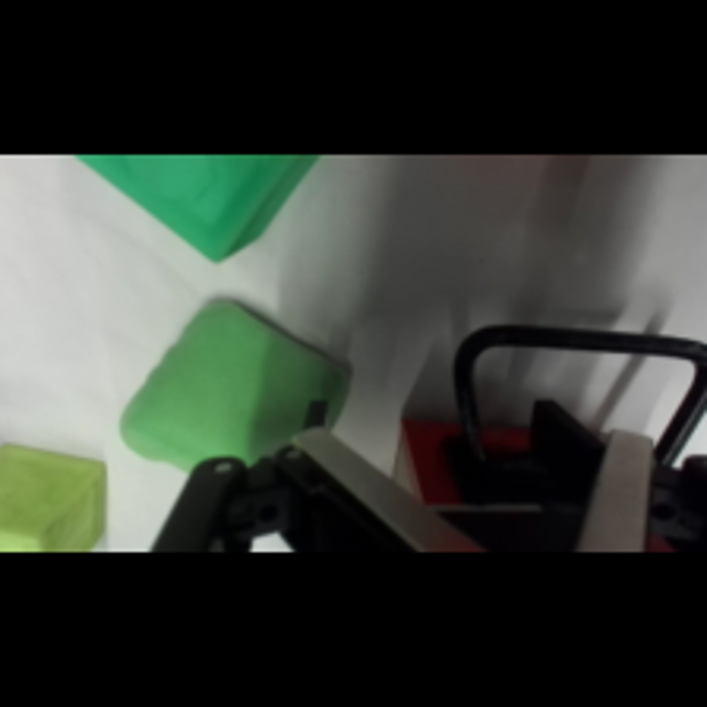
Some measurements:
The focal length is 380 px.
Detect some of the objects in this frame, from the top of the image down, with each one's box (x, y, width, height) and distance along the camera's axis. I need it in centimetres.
- green plastic box: [79, 155, 240, 107], 11.9 cm
- green plastic box: [120, 303, 227, 170], 16.8 cm
- black wire handle: [454, 325, 253, 139], 15.7 cm
- yellow-green block: [0, 445, 107, 107], 19.0 cm

